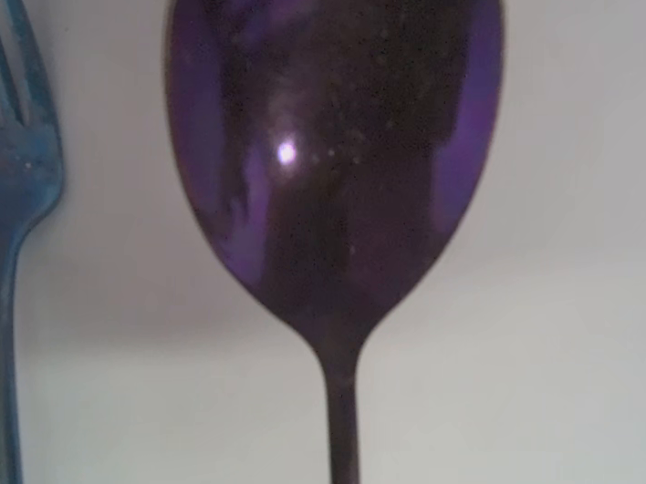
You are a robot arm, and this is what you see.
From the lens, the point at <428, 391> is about 15.0 centimetres away.
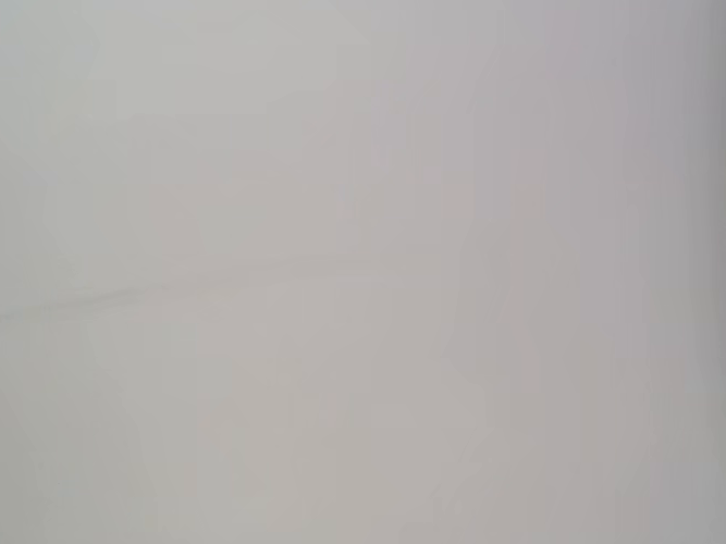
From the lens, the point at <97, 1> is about 48.2 centimetres away.
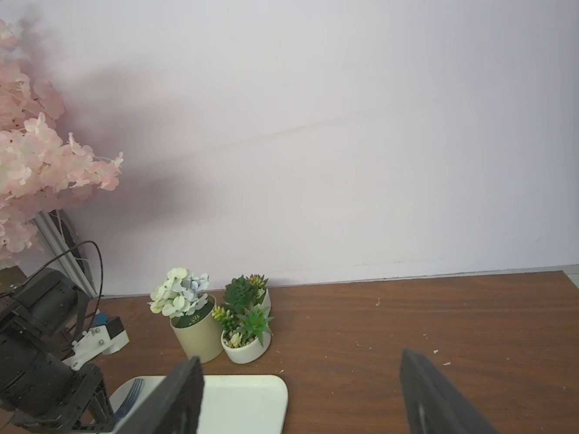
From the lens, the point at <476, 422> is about 6.2 centimetres away.
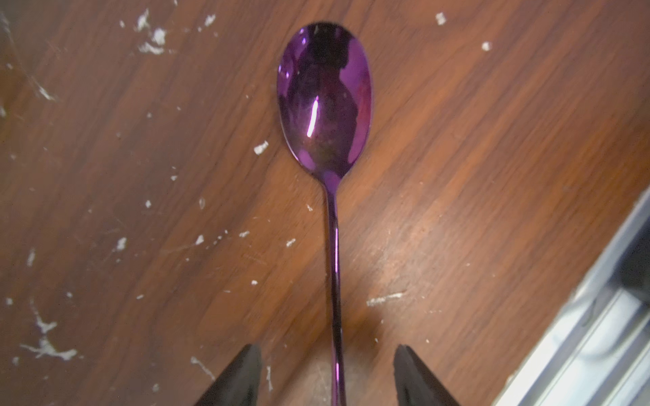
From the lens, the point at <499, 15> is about 11.0 centimetres away.
